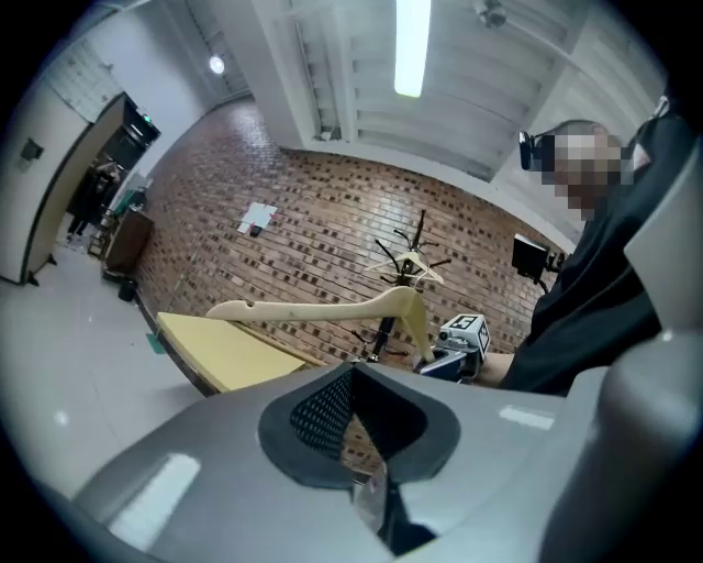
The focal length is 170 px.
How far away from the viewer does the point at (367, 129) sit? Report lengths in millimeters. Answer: roughly 1401 millimeters
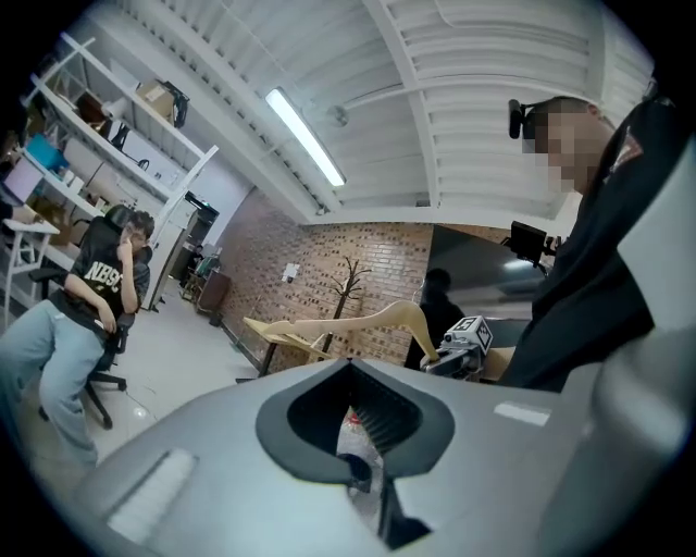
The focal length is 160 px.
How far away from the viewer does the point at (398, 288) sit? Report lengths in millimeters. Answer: roughly 1596 millimeters
